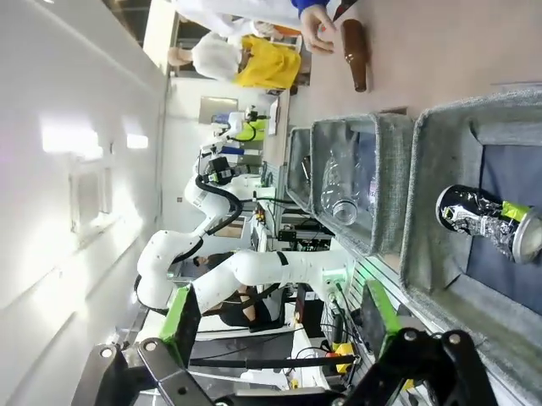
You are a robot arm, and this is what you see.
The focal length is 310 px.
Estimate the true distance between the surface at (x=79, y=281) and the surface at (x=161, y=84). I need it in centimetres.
390 cm
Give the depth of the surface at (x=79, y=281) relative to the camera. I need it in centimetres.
257 cm
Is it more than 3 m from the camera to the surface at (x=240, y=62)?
no
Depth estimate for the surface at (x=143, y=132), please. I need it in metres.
4.37 m
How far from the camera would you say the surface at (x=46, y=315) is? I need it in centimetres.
196 cm
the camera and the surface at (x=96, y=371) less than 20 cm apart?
yes
